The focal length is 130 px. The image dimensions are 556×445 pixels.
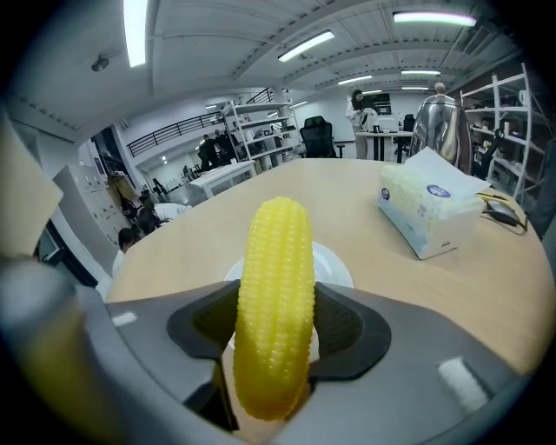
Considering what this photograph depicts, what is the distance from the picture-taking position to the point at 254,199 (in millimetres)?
388

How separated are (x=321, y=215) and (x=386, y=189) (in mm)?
118

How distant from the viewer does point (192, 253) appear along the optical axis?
0.244 metres

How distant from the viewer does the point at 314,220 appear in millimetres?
231

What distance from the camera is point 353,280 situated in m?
0.122

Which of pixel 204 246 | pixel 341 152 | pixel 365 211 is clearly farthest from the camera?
pixel 341 152

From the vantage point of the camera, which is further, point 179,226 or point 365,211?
point 179,226

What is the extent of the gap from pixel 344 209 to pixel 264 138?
125.95 inches

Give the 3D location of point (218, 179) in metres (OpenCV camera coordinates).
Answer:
(-0.518, -0.325, 1.054)

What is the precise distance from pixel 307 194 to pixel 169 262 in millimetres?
368

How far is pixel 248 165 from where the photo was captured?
122.0cm

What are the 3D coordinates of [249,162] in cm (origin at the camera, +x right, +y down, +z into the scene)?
(-28.6, -54.9, 123.9)

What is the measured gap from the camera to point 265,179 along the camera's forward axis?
54.6cm

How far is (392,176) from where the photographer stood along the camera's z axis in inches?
6.04

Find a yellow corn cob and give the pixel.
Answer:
[276,305]

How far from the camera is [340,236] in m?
0.181

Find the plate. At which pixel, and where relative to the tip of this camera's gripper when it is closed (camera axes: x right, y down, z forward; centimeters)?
(334,262), offset (7.1, -0.2, 3.0)

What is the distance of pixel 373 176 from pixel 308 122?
200.7 cm

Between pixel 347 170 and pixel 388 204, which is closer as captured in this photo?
pixel 388 204
